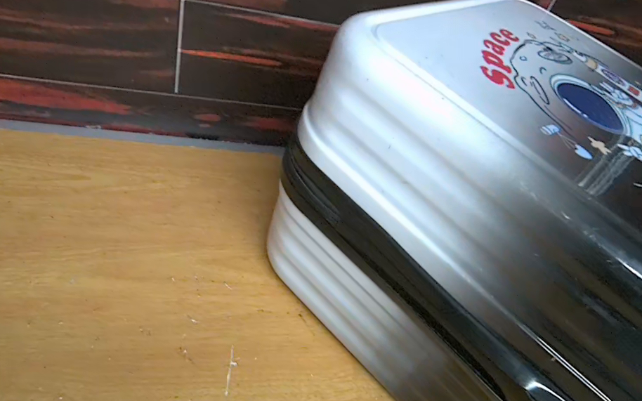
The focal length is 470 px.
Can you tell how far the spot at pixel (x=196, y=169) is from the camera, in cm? 54.8 centimeters.
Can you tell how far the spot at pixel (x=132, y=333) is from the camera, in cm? 38.5 centimeters.
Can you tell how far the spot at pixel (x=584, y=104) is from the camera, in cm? 38.2 centimeters.
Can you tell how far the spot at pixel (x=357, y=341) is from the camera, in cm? 40.7 centimeters.
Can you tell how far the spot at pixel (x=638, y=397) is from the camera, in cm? 28.0 centimeters.
